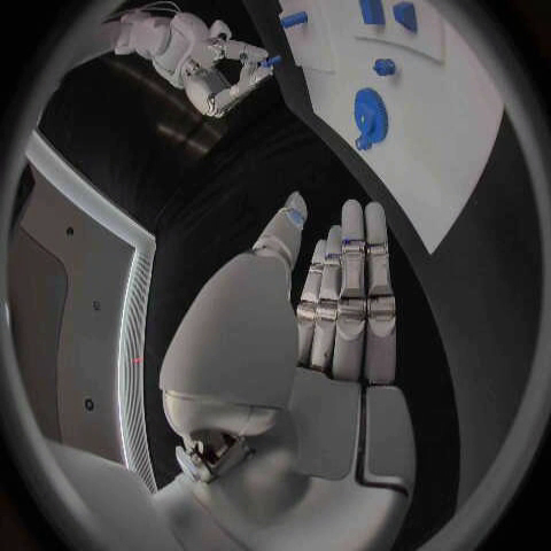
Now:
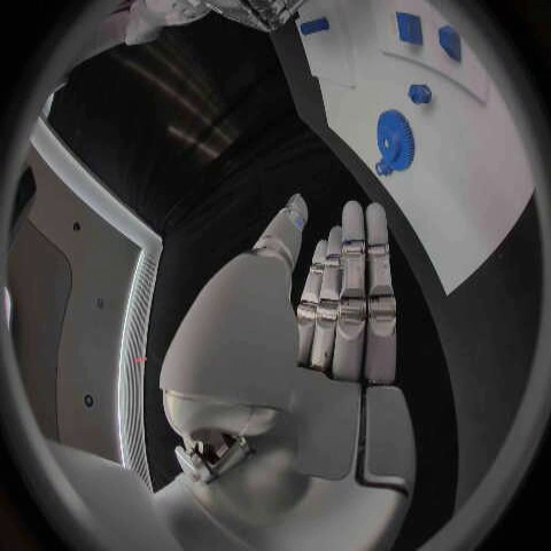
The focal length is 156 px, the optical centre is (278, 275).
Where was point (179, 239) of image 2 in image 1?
[173, 236]
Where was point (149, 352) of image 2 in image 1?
[148, 351]
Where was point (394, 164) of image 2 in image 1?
[371, 137]
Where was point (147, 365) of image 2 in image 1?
[146, 364]
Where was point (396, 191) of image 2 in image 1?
[376, 163]
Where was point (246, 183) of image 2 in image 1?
[237, 176]
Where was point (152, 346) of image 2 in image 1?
[150, 344]
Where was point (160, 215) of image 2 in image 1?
[152, 214]
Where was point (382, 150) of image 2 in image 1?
[360, 126]
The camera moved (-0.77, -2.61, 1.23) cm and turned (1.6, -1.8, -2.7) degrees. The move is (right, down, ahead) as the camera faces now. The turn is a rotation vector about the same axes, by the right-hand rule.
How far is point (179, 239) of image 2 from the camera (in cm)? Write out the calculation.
Same point in image 1: (173, 236)
Lens distortion: too large to triangulate
Depth ≈ 113.0 cm
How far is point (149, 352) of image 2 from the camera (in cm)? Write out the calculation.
Same point in image 1: (148, 351)
Lens distortion: too large to triangulate
Depth ≈ 103.1 cm
